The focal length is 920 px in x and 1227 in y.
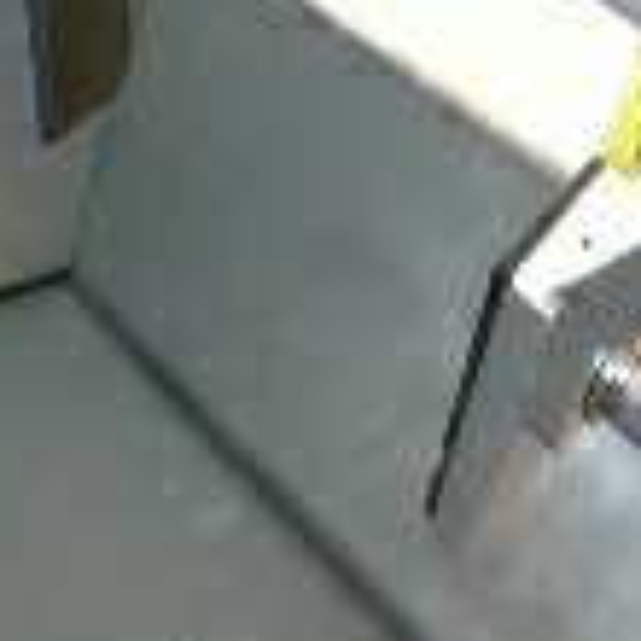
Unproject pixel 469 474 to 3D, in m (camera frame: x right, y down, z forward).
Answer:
(0.020, 0.016, 0.126)

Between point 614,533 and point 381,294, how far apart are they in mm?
156

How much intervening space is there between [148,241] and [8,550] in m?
0.208

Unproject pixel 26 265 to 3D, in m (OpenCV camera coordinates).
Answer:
(-0.183, -0.026, 0.555)

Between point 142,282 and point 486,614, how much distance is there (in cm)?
25.6

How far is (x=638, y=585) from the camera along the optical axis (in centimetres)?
44.8

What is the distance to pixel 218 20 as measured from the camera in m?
0.622

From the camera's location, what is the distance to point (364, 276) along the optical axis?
0.534 metres

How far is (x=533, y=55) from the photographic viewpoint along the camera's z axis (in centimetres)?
61.9

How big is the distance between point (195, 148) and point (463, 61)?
185mm

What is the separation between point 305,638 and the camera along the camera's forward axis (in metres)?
0.441

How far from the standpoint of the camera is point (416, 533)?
0.476m

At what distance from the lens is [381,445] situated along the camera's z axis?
49.7cm

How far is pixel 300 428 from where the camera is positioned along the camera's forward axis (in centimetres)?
51.0

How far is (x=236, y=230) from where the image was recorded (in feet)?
1.849

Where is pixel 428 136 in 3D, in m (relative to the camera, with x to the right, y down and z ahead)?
(0.061, -0.079, 0.558)
